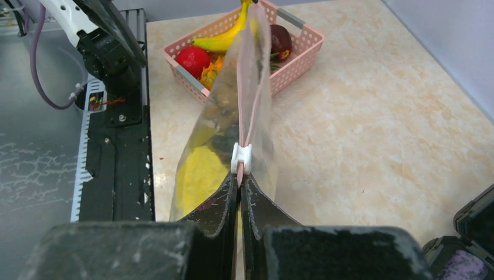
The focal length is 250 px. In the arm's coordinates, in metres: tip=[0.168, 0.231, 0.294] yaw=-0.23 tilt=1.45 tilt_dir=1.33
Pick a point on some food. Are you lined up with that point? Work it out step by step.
Food: at (193, 58)
Going straight down, the gripper lands at: (240, 176)
Error right in the picture: about -0.093 m
Error up in the picture: about 0.355 m
Picture right, in the arm's axes = (cos(yaw), sin(yaw)) = (cos(-0.23), sin(-0.23)) = (0.974, -0.228)
Picture up, in the arm's axes = (-sin(yaw), cos(yaw)) = (0.228, 0.974)
Move = error right * picture right + error up * picture up = -0.093 * (0.974, -0.228) + 0.355 * (0.228, 0.974) = (-0.010, 0.367) m
New position = tip + move = (0.168, 0.231) + (-0.010, 0.367) = (0.158, 0.598) m
Distance to move = sqrt((-0.010)^2 + 0.367^2) = 0.367 m
Lined up (within 0.02 m)? 0.367 >= 0.02, so no
